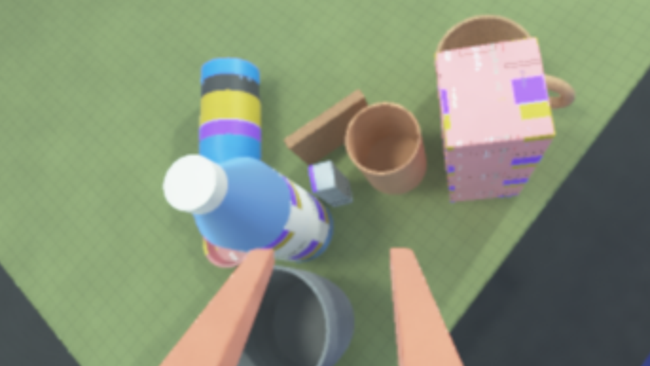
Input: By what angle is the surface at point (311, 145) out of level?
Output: ~89 deg
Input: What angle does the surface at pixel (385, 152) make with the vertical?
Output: ~89 deg
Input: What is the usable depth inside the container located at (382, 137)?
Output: ~7.1 cm
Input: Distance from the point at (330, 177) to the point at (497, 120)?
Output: ~14.9 cm
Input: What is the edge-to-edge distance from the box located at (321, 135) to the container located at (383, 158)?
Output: ~1.7 cm
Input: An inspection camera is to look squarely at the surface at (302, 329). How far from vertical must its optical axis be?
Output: ~0 deg
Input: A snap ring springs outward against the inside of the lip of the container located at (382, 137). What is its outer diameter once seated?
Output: ~5.4 cm
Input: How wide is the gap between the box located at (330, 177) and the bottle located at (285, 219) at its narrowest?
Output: ~0.6 cm
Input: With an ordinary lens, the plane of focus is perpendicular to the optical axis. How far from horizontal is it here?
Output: ~21 deg
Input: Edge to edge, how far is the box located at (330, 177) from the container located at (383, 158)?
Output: ~1.7 cm
